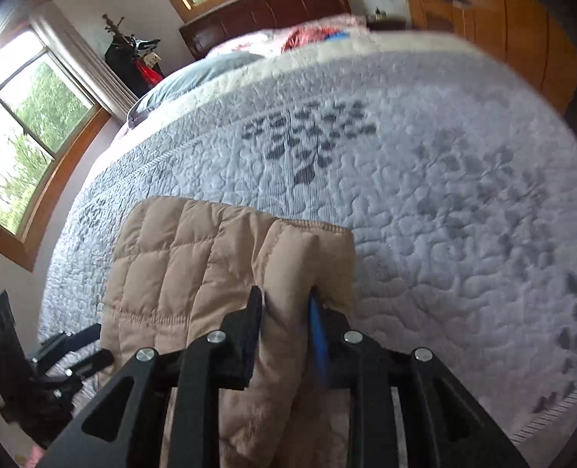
1. Estimate depth: the surface at (x=433, y=272). I need it in mm.
168 mm
2. What's the camera's distance to the surface at (x=357, y=178) (mm)?
237 mm
3. Please compare the surface at (x=446, y=197) and the surface at (x=237, y=402) and say which is nearer to the camera.
the surface at (x=237, y=402)
